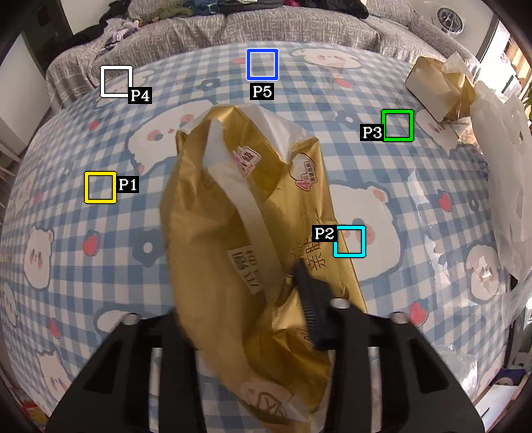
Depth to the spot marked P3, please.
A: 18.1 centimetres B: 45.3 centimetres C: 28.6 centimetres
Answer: A
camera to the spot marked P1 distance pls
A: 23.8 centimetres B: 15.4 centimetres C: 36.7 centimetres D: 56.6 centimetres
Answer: B
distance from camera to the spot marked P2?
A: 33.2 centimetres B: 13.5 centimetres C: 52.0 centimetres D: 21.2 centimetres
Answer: B
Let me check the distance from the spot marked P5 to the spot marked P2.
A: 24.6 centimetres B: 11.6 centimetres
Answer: A
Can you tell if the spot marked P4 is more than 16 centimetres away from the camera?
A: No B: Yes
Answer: B
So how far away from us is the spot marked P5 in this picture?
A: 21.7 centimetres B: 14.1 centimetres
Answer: A
